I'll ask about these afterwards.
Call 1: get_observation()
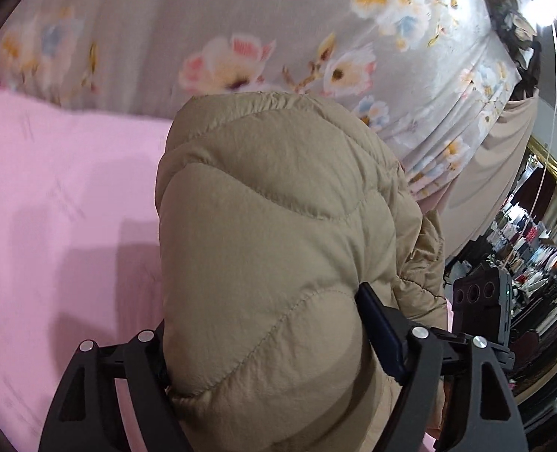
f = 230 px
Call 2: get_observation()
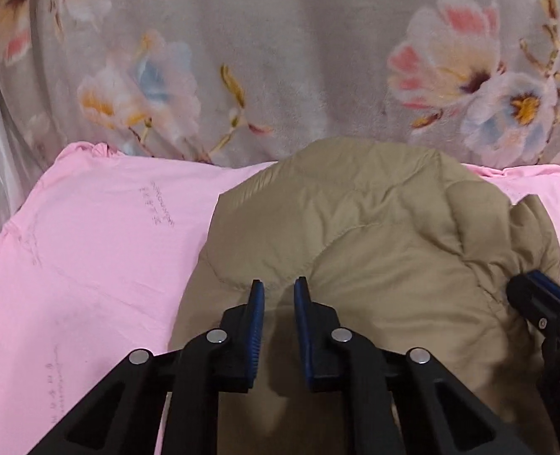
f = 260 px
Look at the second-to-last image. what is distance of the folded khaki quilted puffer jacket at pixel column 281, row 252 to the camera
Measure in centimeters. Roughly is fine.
Looks like 8 centimetres.

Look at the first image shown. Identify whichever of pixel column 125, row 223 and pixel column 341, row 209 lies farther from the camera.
I think pixel column 125, row 223.

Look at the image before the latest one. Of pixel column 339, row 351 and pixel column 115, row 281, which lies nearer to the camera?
Pixel column 339, row 351, I think.

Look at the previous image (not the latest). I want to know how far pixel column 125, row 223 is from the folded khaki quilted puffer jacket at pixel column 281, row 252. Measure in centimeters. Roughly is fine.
Just about 29 centimetres.

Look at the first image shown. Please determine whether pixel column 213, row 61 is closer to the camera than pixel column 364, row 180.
No.

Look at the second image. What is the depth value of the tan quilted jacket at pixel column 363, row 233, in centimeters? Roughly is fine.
12 centimetres, roughly.

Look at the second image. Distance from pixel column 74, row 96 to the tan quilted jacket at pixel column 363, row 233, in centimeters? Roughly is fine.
It's about 55 centimetres.

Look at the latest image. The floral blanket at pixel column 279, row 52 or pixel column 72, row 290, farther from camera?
The floral blanket at pixel column 279, row 52 sits farther back.

